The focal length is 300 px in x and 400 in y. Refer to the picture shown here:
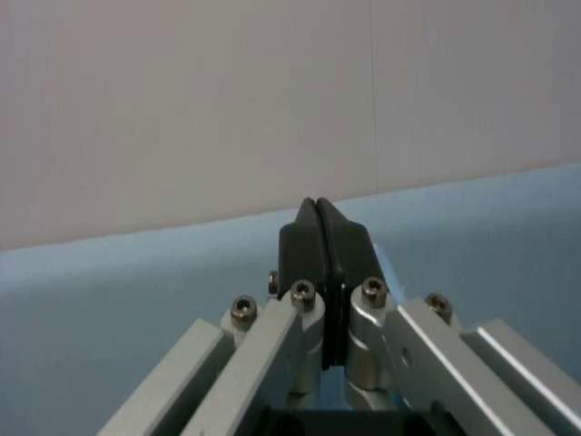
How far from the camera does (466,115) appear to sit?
0.51 m

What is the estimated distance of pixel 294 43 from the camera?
1.644 feet

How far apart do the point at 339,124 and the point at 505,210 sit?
0.947 feet

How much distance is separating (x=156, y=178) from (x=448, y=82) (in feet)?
1.78

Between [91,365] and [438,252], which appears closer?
[438,252]

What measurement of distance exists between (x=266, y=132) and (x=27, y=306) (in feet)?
1.79

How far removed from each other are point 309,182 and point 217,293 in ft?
0.76

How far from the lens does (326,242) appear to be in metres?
0.12

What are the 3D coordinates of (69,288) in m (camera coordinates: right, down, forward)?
(-0.430, 0.102, 0.578)

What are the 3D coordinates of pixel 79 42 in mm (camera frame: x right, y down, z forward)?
(-366, -233, 515)

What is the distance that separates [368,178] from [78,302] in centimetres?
59.5

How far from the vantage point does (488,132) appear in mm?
517

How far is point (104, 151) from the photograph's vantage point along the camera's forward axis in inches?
21.95

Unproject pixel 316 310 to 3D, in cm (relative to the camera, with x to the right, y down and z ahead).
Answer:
(0.9, 2.2, 9.6)

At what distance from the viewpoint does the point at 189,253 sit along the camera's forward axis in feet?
1.80

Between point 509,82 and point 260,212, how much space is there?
46.8 cm

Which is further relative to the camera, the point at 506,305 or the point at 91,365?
the point at 91,365

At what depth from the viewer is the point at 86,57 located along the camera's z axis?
52.1 cm

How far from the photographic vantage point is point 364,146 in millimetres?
540

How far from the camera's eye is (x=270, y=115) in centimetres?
53.7
